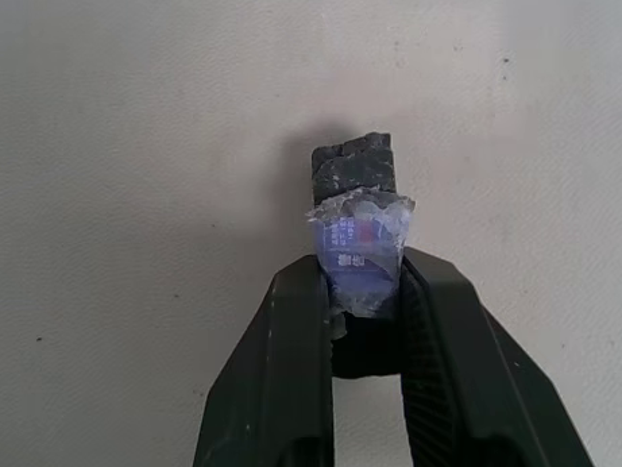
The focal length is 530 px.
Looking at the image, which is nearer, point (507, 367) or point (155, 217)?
point (507, 367)

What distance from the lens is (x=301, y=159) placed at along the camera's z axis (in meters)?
0.110

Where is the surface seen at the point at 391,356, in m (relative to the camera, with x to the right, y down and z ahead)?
(0.014, 0.021, 0.089)

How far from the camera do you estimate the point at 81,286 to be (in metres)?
0.108

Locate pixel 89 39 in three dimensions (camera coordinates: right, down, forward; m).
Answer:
(-0.048, -0.042, 0.113)

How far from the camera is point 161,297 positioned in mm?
109

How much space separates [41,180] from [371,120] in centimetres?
7.0

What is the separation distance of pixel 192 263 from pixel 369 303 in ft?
0.128

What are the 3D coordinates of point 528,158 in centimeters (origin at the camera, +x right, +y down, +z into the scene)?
(4.5, -1.6, 11.0)

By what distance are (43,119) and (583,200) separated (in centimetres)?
11.5

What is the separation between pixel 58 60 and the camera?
113 mm

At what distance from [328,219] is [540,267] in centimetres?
4.9

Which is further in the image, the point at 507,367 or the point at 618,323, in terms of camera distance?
the point at 618,323

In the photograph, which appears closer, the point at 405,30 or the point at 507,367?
the point at 507,367

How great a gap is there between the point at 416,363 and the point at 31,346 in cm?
7.8

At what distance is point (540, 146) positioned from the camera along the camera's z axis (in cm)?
11.1

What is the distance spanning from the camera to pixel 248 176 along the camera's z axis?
11.0cm

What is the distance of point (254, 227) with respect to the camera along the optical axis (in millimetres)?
109

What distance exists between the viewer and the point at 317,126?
0.364 ft

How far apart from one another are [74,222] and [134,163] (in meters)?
0.017

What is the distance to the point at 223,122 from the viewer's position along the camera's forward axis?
111 mm
